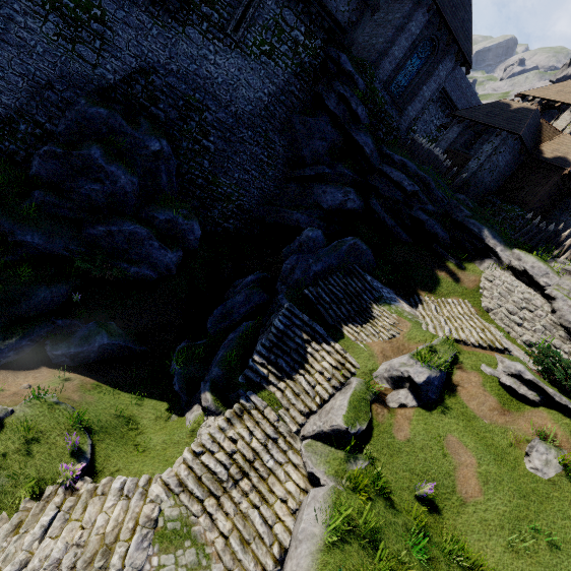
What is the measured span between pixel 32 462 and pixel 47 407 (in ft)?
5.70

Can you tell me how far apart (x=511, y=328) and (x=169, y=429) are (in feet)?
59.7

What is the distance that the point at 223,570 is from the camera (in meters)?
8.33

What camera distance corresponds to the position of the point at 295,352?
43.6 feet

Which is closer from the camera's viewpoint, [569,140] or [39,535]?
[39,535]

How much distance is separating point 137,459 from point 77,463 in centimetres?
157

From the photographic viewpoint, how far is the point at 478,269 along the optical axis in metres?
20.3

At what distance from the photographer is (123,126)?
15147 mm

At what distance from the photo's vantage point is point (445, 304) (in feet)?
61.4

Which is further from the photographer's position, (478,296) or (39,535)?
(478,296)

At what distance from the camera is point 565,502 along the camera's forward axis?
382 inches

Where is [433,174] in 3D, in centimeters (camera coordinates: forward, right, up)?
(2193, 1020, 768)

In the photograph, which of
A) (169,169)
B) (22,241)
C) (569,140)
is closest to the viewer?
(22,241)

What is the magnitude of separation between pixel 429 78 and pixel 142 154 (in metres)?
19.1

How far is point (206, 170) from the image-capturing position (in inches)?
759

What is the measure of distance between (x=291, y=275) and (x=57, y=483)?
11716 millimetres

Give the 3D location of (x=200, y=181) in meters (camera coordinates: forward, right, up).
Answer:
(19.42, -5.05, 6.24)

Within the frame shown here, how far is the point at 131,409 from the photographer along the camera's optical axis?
40.9ft

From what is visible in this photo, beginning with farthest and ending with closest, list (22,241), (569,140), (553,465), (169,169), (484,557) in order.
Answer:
(569,140) > (169,169) > (22,241) > (553,465) > (484,557)

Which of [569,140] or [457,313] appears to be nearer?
[457,313]

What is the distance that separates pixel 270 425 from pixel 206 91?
668 inches

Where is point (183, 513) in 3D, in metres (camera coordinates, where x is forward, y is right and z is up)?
(8.83, -2.68, -6.01)

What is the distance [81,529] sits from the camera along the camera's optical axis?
8113mm
